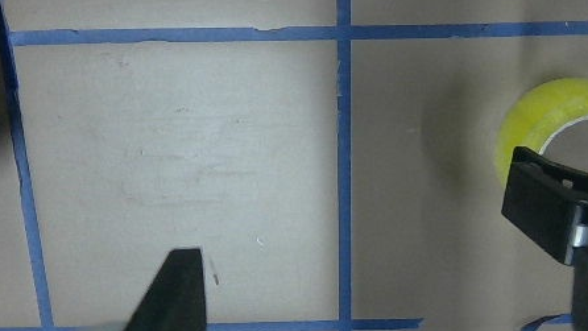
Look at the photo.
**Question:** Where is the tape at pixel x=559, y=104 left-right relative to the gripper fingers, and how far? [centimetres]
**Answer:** From here, 12.6 centimetres to the right.

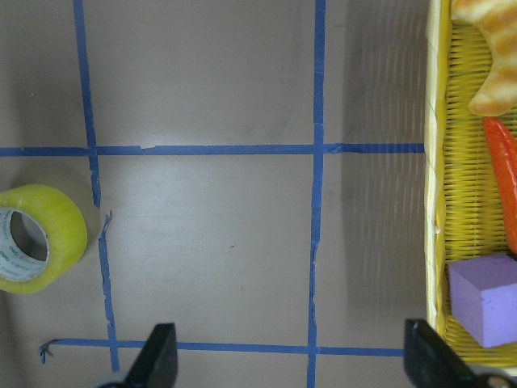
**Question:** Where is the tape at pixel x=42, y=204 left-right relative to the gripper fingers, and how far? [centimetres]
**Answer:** From here, 23.9 centimetres to the left.

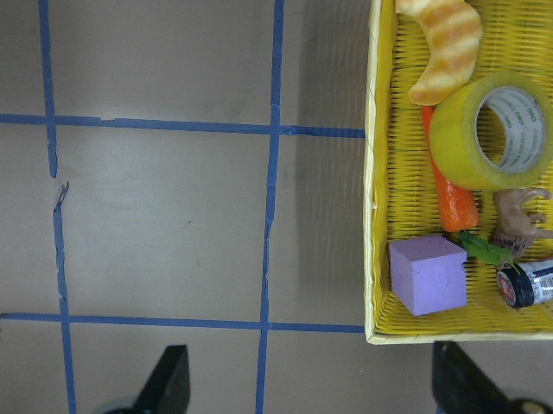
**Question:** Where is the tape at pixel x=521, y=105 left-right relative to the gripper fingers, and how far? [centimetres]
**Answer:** From here, 22.4 centimetres to the right.

